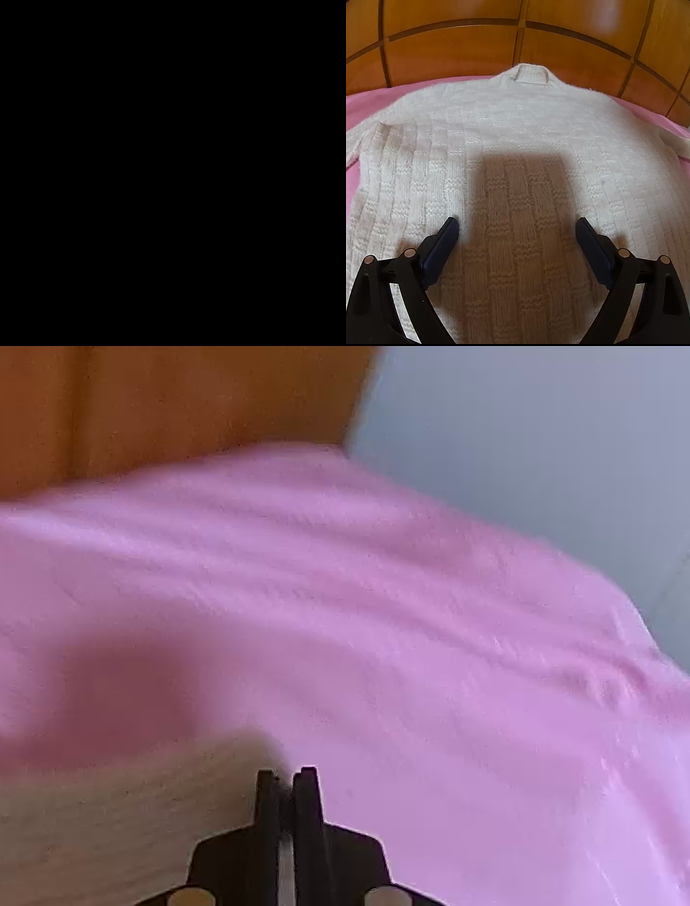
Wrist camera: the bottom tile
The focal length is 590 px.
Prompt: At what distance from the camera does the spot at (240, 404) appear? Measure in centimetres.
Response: Estimated at 55.9 centimetres.

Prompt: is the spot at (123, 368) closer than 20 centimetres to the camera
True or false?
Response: false

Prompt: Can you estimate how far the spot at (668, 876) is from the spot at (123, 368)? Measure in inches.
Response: 21.3 inches or so.

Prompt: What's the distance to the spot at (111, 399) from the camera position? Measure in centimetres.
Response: Depth: 44.5 centimetres.

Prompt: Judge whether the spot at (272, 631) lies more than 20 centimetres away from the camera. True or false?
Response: true

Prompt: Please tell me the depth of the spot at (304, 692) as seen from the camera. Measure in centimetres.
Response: It's about 32.8 centimetres away.

